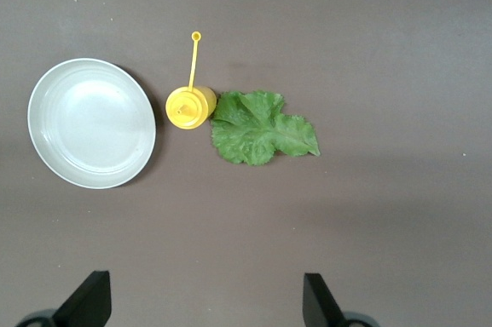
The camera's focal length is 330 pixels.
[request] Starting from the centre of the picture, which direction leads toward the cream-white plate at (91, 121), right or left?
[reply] left
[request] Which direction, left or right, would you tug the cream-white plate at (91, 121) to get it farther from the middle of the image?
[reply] left
